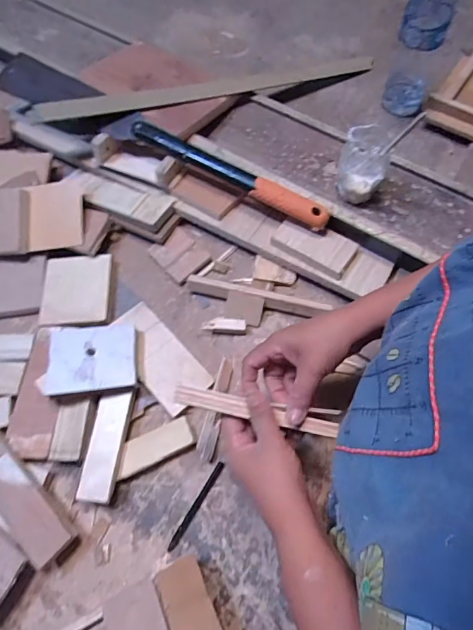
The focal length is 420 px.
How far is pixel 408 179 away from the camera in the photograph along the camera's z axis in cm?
58.3

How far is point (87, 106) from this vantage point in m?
0.603

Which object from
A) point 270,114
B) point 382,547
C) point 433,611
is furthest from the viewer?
point 270,114

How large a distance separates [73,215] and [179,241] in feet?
0.504

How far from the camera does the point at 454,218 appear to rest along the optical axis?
557mm

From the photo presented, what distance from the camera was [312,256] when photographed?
544 mm

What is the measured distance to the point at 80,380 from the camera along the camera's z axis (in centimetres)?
51.3

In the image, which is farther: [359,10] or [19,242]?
[359,10]

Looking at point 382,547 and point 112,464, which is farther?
point 112,464

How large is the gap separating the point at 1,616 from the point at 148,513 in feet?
0.576

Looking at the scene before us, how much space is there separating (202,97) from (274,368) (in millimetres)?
455

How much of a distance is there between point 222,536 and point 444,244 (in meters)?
0.461

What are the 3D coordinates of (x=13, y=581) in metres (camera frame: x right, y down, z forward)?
(-0.223, 0.267, 0.460)

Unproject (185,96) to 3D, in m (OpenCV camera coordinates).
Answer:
(-0.078, -0.340, 0.634)

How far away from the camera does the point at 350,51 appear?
27.99 inches

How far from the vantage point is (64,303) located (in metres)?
0.594

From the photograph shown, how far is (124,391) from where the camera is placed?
520 mm

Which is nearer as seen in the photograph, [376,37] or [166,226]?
[166,226]

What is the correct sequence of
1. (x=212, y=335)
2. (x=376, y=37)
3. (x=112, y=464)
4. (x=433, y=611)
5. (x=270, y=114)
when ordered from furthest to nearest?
(x=376, y=37), (x=270, y=114), (x=212, y=335), (x=112, y=464), (x=433, y=611)

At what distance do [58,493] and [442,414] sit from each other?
44.6 cm

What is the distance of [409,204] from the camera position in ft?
1.884

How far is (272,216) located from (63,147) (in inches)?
13.99

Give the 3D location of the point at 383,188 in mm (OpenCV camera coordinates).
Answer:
(216, -186, 583)
